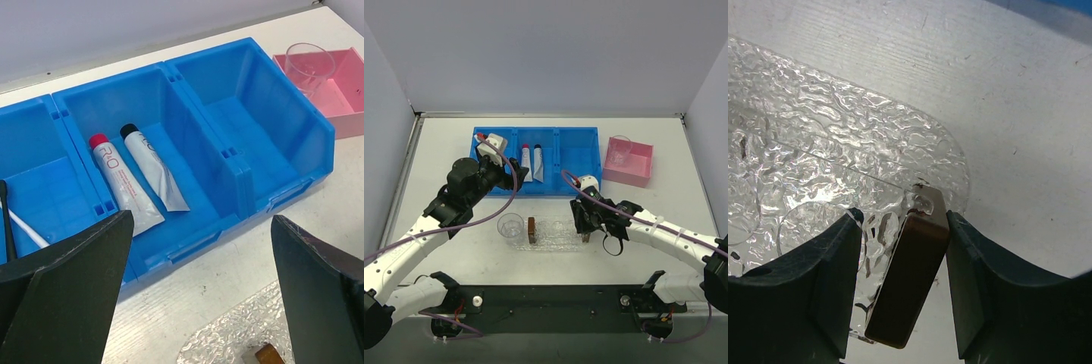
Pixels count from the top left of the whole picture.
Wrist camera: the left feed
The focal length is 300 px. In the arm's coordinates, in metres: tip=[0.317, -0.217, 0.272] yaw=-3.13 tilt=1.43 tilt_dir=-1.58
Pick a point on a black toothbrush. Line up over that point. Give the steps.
Black toothbrush: at (5, 220)
Spot straight below the gripper: (178, 306)
Offset right in the image ~ -0.222 m
Offset up in the image ~ 0.087 m
Image right, in the arm's axes = (cos(yaw), sin(yaw)) = (cos(-3.13), sin(-3.13)) = (-1.000, -0.012)
Image up, in the arm's axes = (-sin(yaw), cos(yaw)) = (0.012, -1.000)
Move = offset right * image right + offset up * image up = -0.222 * (-1.000, -0.012) + 0.087 * (0.012, -1.000) = (0.223, -0.084) m
New position = tip + move = (0.317, -0.217) + (0.223, -0.084) = (0.540, -0.301) m
Length of the move = sqrt(0.223**2 + (-0.084)**2) = 0.238 m
Lined up to begin with (within 0.02 m)? 0.238 >= 0.02, so no
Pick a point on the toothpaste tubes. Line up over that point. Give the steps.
Toothpaste tubes: at (133, 182)
Spot straight below the gripper: (178, 306)
Offset right in the image ~ -0.073 m
Offset up in the image ~ 0.151 m
Image right, in the arm's axes = (cos(yaw), sin(yaw)) = (cos(-3.13), sin(-3.13)) = (-1.000, -0.012)
Image up, in the arm's axes = (-sin(yaw), cos(yaw)) = (0.012, -1.000)
Move = offset right * image right + offset up * image up = -0.073 * (-1.000, -0.012) + 0.151 * (0.012, -1.000) = (0.075, -0.150) m
New position = tip + move = (0.317, -0.217) + (0.075, -0.150) = (0.392, -0.367) m
Length of the move = sqrt(0.075**2 + (-0.150)**2) = 0.168 m
Lined up to begin with (within 0.02 m)? 0.168 >= 0.02, so no
